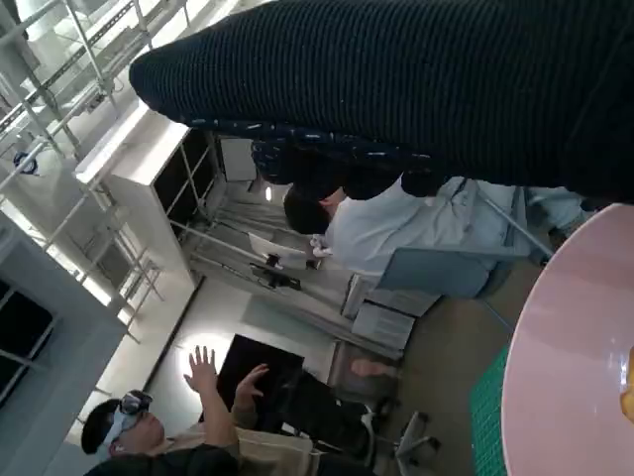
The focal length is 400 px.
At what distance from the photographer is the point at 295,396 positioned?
2.581m

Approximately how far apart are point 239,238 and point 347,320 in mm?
1682

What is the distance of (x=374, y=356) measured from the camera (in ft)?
13.699

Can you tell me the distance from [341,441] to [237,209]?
3305 millimetres

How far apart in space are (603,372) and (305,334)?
420.5 cm

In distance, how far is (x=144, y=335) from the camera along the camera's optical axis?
4.248m

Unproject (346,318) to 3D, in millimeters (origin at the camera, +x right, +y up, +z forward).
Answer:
(325, -884, 4287)

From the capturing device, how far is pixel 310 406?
8.438ft

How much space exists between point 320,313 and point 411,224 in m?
3.087

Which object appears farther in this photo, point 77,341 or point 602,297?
point 77,341

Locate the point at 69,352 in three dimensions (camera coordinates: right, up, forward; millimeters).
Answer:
(-1862, -877, 2998)

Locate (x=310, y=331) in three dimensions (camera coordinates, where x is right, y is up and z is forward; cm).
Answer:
(-6.0, -104.6, 438.7)

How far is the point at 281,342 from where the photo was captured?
4.316 metres

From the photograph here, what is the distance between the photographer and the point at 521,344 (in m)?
0.301

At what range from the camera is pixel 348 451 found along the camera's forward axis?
2.495 meters

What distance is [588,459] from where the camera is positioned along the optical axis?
260 millimetres

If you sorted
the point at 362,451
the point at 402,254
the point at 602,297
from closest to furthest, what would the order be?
the point at 602,297, the point at 402,254, the point at 362,451

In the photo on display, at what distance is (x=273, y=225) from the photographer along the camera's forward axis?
5022mm

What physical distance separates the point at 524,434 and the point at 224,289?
4.503 meters

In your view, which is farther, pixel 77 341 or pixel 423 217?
pixel 77 341

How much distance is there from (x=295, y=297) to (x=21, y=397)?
2.483 meters

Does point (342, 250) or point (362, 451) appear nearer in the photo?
point (342, 250)

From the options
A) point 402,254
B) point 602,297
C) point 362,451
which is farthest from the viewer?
point 362,451
